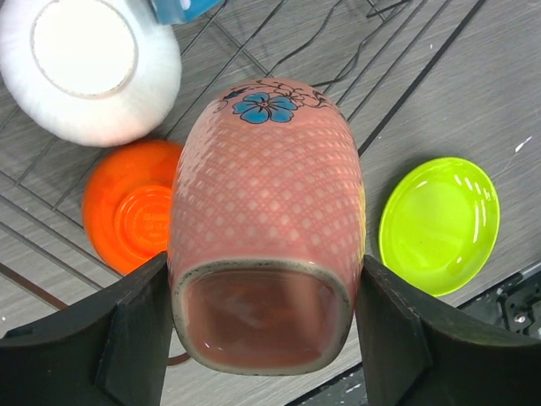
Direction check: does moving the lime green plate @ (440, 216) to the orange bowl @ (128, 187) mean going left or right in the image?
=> Left
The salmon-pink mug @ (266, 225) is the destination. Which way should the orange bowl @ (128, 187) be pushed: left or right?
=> Right
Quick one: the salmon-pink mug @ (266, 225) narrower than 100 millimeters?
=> Yes
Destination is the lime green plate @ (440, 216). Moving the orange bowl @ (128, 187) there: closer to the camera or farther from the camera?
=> Farther
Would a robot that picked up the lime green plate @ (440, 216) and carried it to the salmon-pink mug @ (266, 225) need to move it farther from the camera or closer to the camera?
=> Closer
